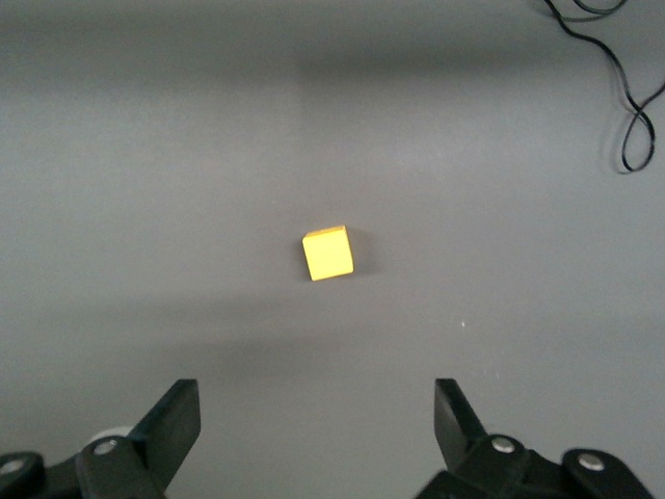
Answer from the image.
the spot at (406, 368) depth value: 53.5 cm
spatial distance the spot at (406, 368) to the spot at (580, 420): 25.0 cm
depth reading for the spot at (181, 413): 13.5 cm
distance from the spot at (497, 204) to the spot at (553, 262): 10.6 cm
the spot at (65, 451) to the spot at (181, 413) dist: 58.6 cm
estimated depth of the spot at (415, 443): 55.2 cm
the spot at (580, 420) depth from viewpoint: 54.2 cm
